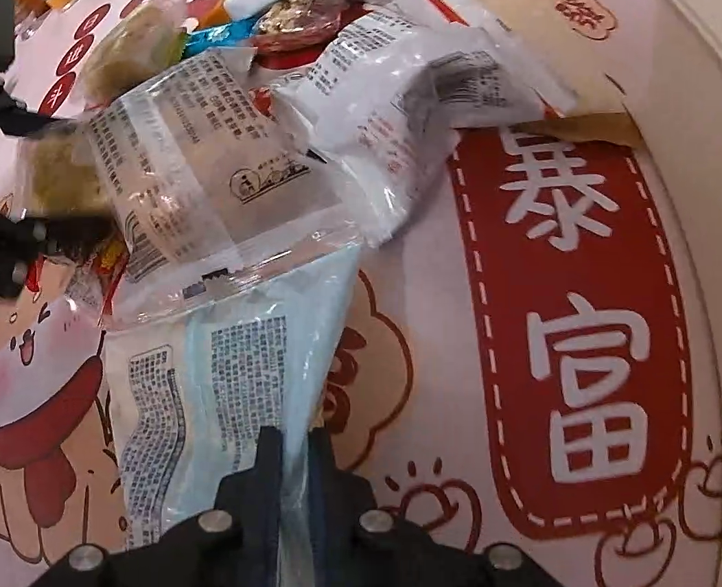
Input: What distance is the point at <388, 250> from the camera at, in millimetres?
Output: 174 millimetres
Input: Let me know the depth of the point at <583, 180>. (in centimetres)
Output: 16.5 centimetres
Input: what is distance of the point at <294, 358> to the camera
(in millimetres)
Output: 129 millimetres
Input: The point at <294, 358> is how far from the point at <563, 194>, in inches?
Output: 5.2 inches
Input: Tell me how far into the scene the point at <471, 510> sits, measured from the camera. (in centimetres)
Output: 13.7 centimetres
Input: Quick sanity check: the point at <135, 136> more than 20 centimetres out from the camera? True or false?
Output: False
